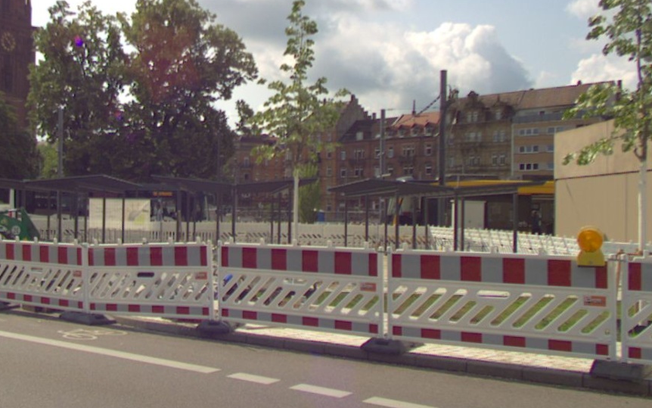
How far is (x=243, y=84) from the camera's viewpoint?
211 ft

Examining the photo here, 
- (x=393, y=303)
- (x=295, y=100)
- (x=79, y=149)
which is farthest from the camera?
(x=79, y=149)

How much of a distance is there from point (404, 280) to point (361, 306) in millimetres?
6401

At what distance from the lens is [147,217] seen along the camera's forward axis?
29.3 metres

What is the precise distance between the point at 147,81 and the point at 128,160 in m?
6.71

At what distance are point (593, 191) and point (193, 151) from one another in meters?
38.6

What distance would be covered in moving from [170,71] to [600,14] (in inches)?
2197

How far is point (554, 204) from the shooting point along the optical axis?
123 ft

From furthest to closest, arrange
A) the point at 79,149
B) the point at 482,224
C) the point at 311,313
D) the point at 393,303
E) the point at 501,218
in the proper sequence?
the point at 79,149 > the point at 501,218 > the point at 482,224 > the point at 393,303 > the point at 311,313

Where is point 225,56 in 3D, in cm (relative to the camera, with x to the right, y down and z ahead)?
(-847, -1202, 6301)

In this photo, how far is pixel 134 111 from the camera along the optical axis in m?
59.5

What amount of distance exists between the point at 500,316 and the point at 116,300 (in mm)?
7250

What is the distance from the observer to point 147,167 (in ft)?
197

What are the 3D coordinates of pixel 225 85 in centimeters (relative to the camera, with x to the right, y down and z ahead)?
(-855, -984, 6382)

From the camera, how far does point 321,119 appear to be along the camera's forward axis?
1596 centimetres

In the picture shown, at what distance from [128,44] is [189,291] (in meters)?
52.2

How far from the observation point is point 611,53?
1265cm

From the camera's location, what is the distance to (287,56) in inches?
627

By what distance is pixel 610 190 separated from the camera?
26834mm

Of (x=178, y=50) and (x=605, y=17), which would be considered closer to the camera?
(x=605, y=17)

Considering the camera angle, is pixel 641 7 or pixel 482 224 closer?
pixel 641 7

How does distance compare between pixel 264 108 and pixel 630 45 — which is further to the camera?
pixel 264 108

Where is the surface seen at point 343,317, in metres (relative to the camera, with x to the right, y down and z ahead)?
(0.22, 1.66, 11.73)
